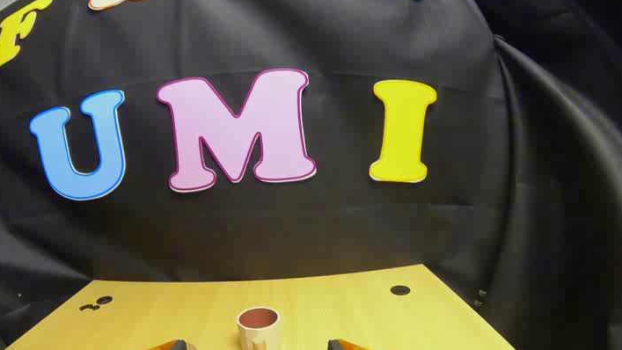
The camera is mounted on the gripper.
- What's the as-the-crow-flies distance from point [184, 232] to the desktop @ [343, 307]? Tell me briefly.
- The distance separating point [184, 232] and the desktop @ [343, 307] is roughly 18.3 in.
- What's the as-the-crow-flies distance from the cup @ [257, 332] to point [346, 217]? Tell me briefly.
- The distance separating the cup @ [257, 332] and point [346, 217] is roughly 16.5 in.
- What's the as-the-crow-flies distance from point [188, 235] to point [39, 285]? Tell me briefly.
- The distance separating point [188, 235] and point [39, 285] is roughly 25.5 in.
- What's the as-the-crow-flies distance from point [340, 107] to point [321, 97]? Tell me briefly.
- The distance separating point [340, 107] and point [321, 97] is roughly 2.1 in.
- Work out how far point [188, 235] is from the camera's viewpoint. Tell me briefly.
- Along the camera's viewing axis, point [188, 235] is 26.9 in out.
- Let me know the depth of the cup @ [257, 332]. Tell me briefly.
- In camera coordinates, the cup @ [257, 332] has a depth of 15.3 in.
